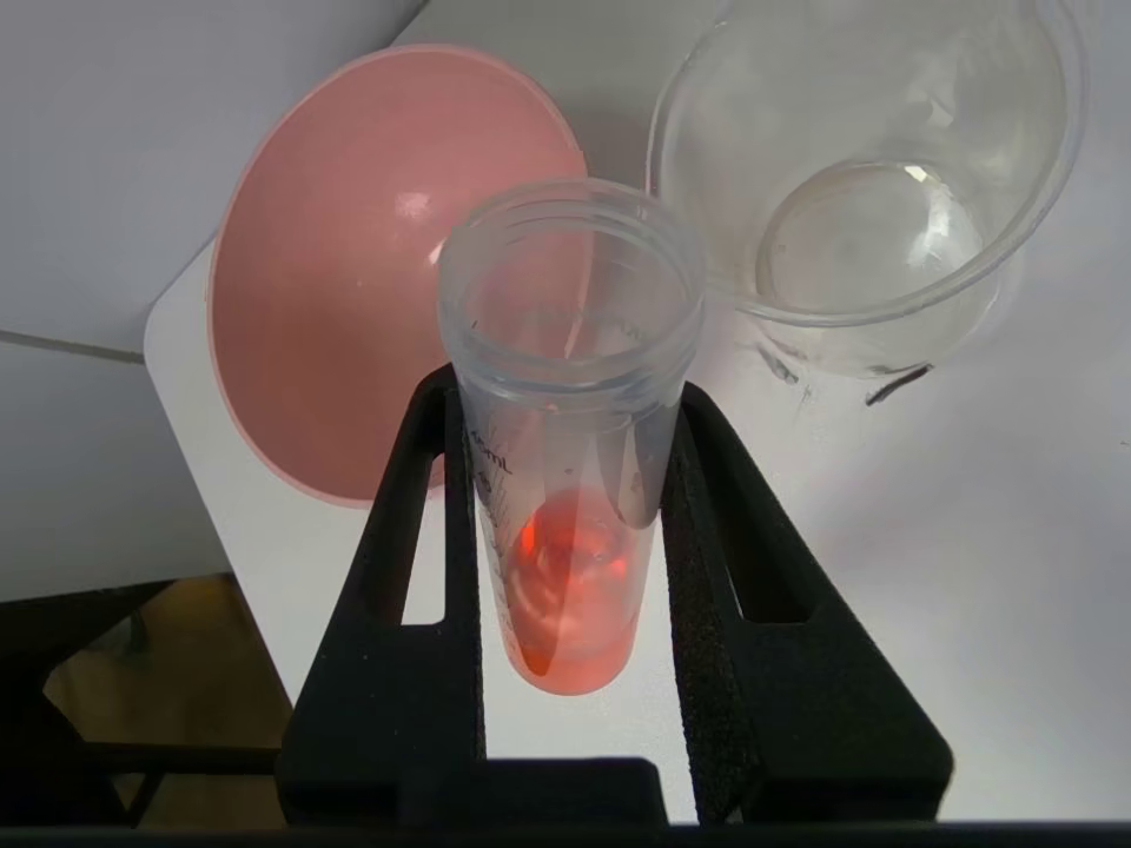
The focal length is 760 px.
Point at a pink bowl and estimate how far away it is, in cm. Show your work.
Position in the image: (427, 127)
Edges: (242, 434), (490, 56)
Size in the image = √((490 − 242)² + (434 − 56)²) = 452 px
Physical size ≈ 14.8 cm
Distance from the camera = focal length × physical size / size in the image = 760 × 14.8 / 452 = 24.9 cm
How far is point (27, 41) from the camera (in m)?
0.260
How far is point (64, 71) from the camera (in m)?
0.275
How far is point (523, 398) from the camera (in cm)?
9.7
